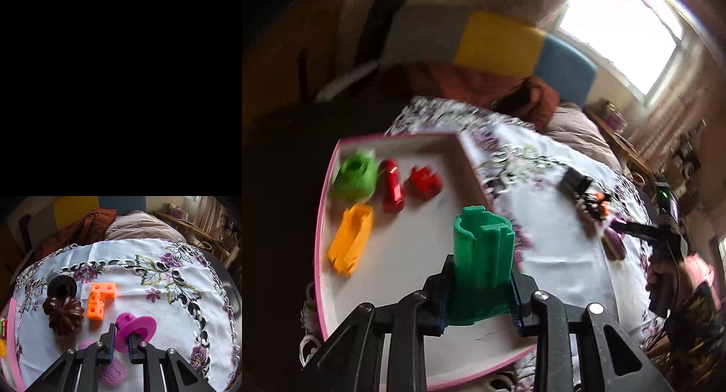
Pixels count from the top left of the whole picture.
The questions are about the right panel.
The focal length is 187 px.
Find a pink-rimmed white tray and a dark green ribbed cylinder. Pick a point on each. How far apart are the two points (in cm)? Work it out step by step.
Pink-rimmed white tray: at (393, 255), depth ≈ 16.5 cm
Dark green ribbed cylinder: at (482, 250), depth ≈ 7.7 cm
Difference in the image plane ≈ 9.0 cm
Depth difference = 16.5 − 7.7 = 8.8 cm
Total distance = √(difference in the image plane² + depth difference²) = √(9.0² + 8.8²) = 12.6 cm
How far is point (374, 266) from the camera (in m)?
0.153
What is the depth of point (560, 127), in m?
0.589
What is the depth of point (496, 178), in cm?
27.6
